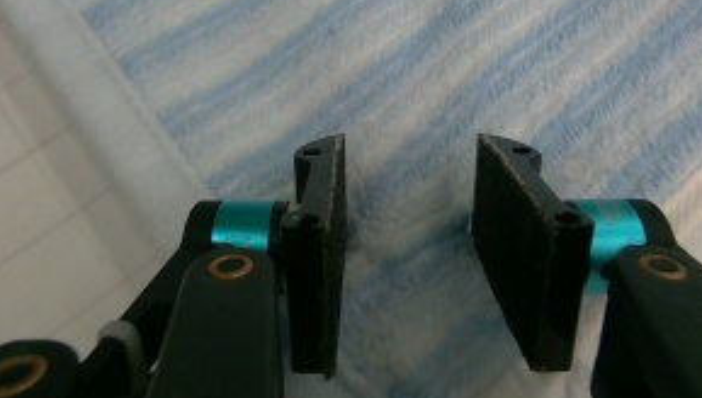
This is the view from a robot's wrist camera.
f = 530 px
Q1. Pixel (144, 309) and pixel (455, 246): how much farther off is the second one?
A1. 0.042 m

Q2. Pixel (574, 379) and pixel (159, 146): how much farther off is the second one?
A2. 0.021 m

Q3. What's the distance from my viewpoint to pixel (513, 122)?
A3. 0.118 m

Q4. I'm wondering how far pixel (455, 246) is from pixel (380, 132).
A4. 0.030 m

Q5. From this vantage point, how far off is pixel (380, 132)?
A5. 0.119 m

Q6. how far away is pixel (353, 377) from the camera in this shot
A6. 0.102 m

